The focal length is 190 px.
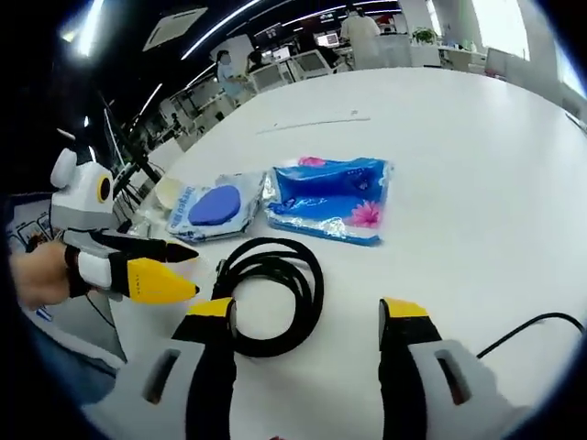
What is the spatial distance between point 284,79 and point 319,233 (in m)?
3.169

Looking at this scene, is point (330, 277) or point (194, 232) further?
point (194, 232)

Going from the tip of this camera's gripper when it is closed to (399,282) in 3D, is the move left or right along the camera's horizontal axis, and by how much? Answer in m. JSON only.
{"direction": "right", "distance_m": 0.063}

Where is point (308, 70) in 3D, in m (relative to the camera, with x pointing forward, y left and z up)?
(2.146, -0.074, 2.003)

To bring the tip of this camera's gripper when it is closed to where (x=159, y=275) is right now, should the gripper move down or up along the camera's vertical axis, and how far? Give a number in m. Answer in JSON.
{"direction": "up", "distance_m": 0.018}

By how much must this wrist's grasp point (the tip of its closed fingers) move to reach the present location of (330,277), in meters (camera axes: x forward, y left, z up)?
(0.028, -0.012, 0.002)

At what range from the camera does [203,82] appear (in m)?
3.728

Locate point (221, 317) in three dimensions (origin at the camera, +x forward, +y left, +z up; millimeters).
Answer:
(81, 41, -52)

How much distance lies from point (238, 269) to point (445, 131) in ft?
1.131

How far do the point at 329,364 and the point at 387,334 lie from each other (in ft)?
0.227

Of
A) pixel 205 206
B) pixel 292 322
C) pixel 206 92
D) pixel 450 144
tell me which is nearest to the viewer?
pixel 292 322

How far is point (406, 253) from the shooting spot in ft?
0.468

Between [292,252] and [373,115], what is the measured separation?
0.980 ft

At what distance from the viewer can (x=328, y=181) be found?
0.194 metres

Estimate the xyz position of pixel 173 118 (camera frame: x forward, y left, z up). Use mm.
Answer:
(3860, 3473, 2561)

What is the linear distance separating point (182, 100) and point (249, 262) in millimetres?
5699

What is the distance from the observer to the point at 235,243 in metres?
0.222

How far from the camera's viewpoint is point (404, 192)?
7.21 inches

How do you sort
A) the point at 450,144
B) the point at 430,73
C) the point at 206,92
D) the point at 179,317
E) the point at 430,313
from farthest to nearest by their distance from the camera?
the point at 206,92 > the point at 430,73 > the point at 450,144 > the point at 179,317 > the point at 430,313

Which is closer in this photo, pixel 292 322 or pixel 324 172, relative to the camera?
pixel 292 322

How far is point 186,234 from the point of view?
0.260 m

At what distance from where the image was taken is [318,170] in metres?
0.200

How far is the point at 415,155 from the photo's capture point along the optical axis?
0.696 feet

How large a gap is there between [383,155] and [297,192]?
0.412ft

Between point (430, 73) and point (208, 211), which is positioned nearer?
point (208, 211)

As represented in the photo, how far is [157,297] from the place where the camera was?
0.288 ft

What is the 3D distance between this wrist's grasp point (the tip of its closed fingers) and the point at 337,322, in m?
0.030
